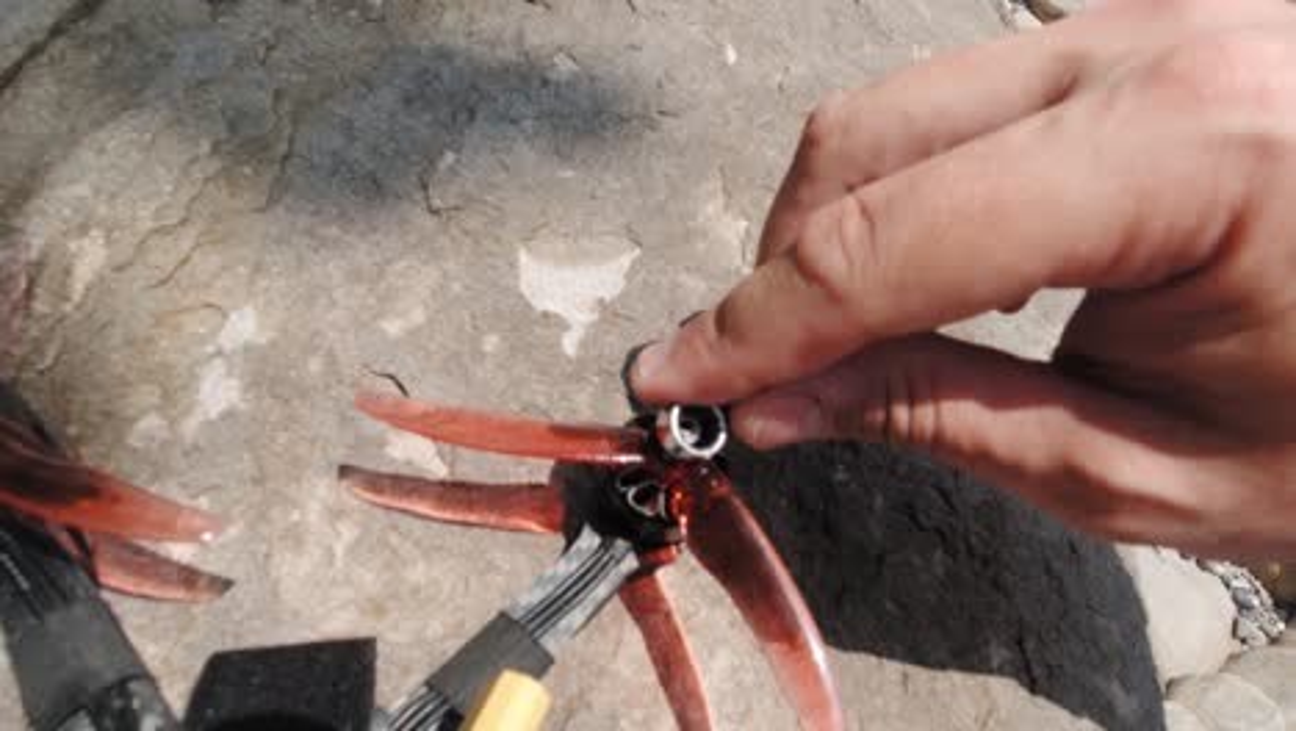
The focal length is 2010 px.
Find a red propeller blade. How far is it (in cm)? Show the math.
Pixel: (508, 433)
Opposite edges: (355, 405), (641, 452)
Apparent size = √((641 - 355)² + (452 - 405)²) = 290 px
Physical size ≈ 5.5 cm
Depth = focal length × physical size / apparent size = 2010 × 5.5 / 290 = 38.1 cm
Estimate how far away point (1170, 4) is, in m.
0.340
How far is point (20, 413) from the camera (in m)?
0.366
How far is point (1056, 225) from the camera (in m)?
0.314
